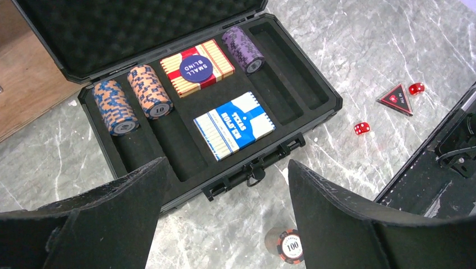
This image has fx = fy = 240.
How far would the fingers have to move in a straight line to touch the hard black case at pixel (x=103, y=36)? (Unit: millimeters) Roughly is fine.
It measures 311 mm.
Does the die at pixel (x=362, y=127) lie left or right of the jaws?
Right, as far as I can tell.
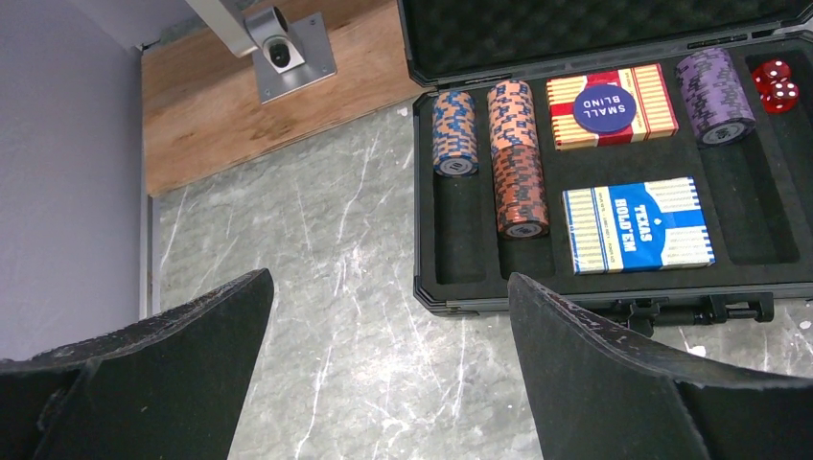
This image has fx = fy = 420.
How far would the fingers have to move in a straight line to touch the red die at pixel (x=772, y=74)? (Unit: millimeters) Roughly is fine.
It measures 376 mm.
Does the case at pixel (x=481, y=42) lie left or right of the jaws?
Right, as far as I can tell.
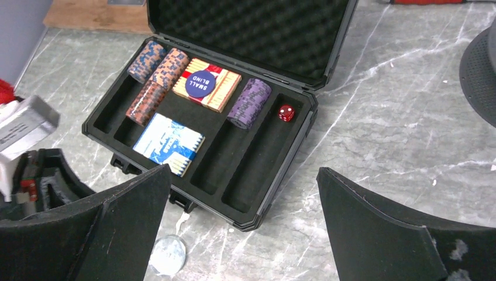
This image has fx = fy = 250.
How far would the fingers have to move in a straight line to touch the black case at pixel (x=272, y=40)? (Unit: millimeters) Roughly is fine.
It measures 283 mm.
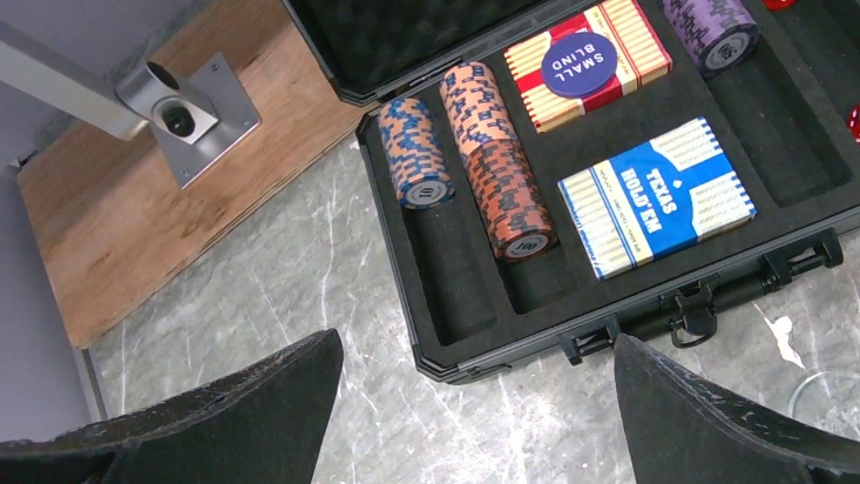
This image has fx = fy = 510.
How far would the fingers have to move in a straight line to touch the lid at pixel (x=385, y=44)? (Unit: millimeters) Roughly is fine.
It measures 305 mm.
